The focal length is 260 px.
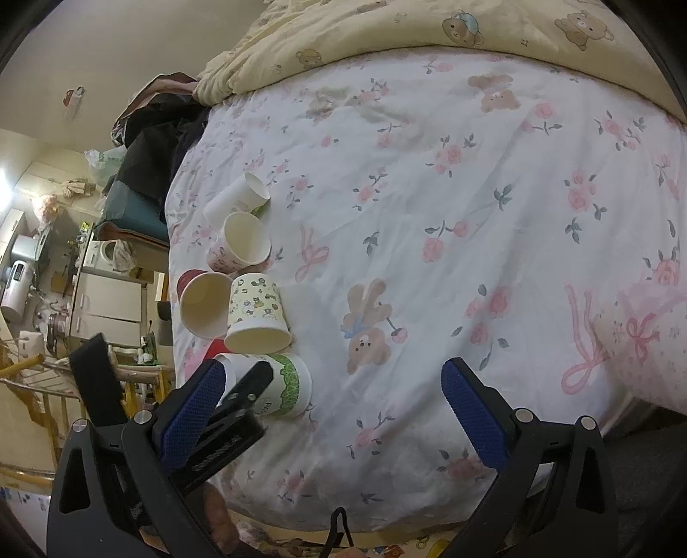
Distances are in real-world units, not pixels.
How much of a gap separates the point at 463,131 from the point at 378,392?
241 millimetres

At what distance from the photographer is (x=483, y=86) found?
177 mm

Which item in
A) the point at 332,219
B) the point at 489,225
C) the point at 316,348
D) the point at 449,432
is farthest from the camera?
the point at 332,219

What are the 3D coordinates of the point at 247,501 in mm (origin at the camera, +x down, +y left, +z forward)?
(271, 107, 237)

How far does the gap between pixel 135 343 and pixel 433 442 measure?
2.72 m

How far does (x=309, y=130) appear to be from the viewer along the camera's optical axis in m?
0.34

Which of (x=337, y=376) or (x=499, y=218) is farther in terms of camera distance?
(x=337, y=376)

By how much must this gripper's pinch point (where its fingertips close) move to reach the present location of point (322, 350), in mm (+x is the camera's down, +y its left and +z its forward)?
(25, 11, 116)

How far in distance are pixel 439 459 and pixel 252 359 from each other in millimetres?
172

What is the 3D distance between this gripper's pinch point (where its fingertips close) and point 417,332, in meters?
0.09

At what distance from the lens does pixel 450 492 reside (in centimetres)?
13.3

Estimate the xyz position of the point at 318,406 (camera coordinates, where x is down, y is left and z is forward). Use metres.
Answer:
(0.113, 0.013, 0.229)

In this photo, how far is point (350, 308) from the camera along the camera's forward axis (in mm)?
236

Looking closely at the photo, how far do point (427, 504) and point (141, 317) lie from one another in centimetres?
283.8

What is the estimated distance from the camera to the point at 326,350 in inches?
9.52

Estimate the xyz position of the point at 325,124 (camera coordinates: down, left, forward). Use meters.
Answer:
(-0.227, 0.011, 0.324)

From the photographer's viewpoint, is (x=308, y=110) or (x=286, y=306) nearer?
(x=286, y=306)

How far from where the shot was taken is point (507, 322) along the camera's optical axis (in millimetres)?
148

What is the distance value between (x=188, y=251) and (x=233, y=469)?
39.6 centimetres

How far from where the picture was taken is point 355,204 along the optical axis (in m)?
0.26

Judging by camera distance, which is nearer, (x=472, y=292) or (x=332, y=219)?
(x=472, y=292)

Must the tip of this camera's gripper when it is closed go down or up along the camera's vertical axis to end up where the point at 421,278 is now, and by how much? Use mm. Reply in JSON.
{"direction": "up", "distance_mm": 42}

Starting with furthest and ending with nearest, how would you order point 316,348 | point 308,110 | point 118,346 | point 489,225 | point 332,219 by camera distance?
point 118,346, point 308,110, point 332,219, point 316,348, point 489,225

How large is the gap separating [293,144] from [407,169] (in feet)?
0.70

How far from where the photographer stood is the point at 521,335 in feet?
0.46

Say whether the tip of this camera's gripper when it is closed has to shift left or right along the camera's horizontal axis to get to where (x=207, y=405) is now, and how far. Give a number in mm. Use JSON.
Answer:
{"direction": "left", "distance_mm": 51}

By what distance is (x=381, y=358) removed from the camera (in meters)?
0.20
